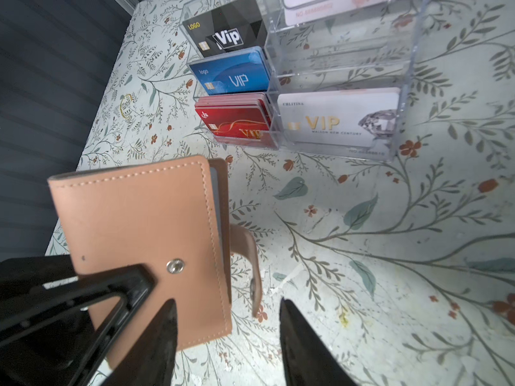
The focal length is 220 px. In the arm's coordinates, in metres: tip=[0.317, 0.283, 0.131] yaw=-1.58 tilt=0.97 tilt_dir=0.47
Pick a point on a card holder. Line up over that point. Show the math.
Card holder: at (136, 215)
Going straight down, the gripper lands at: (304, 293)
Offset right in the picture ≈ -0.029 m
Offset up in the picture ≈ 0.038 m
Picture right, in the arm's axes = (cos(yaw), sin(yaw)) = (cos(-1.58), sin(-1.58)) = (-0.009, -1.000)
Picture up, in the arm's axes = (-sin(yaw), cos(yaw)) = (1.000, -0.009)
Move = offset right × picture right + offset up × picture up = -0.029 × (-0.009, -1.000) + 0.038 × (1.000, -0.009) = (0.038, 0.029) m
Target = tip + move = (0.317, 0.283) + (0.038, 0.029) = (0.355, 0.312) m
Length of the move = √(0.038² + 0.029²) = 0.048 m
Lined up already (within 0.02 m)? 0.048 ≥ 0.02, so no
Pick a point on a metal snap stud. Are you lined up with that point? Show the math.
Metal snap stud: at (175, 266)
Going straight down, the gripper lands at: (304, 293)
Offset right in the picture ≈ -0.028 m
Offset up in the picture ≈ 0.018 m
Picture right, in the arm's axes = (cos(yaw), sin(yaw)) = (cos(-1.58), sin(-1.58)) = (-0.009, -1.000)
Picture up, in the arm's axes = (-sin(yaw), cos(yaw)) = (1.000, -0.009)
Move = offset right × picture right + offset up × picture up = -0.028 × (-0.009, -1.000) + 0.018 × (1.000, -0.009) = (0.018, 0.028) m
Target = tip + move = (0.317, 0.283) + (0.018, 0.028) = (0.335, 0.311) m
Length of the move = √(0.018² + 0.028²) = 0.033 m
Lined up (within 0.02 m)? 0.033 ≥ 0.02, so no
